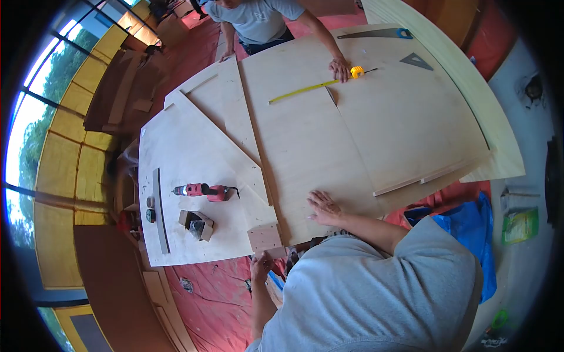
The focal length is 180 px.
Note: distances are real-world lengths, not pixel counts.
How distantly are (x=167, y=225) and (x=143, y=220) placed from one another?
0.277m

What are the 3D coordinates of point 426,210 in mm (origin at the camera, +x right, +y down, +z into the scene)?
(1210, 244, 1161)

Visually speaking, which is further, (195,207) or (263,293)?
(195,207)

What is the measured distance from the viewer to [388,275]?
0.207m

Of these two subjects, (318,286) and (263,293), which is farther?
(263,293)

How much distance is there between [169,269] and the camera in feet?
5.735

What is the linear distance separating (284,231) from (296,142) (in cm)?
41.7

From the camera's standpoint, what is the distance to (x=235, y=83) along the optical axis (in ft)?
3.187

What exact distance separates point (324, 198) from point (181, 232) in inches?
33.72

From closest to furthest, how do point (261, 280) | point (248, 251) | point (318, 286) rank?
point (318, 286) < point (261, 280) < point (248, 251)

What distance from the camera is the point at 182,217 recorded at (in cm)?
85.0

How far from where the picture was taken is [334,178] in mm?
774

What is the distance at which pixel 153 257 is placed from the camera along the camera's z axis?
970 millimetres

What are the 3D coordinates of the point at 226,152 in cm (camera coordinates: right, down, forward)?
(-28.6, -14.8, 87.8)

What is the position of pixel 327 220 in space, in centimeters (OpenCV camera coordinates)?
(16.8, 14.3, 65.9)

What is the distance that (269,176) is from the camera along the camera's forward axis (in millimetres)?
851

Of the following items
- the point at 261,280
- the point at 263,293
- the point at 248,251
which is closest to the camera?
the point at 263,293

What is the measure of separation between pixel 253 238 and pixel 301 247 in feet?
0.761

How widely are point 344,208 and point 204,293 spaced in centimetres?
191.4

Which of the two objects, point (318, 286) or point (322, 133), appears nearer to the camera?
point (318, 286)

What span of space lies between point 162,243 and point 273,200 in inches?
32.57

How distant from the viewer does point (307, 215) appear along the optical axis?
2.511ft

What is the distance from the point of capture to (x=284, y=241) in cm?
77.7
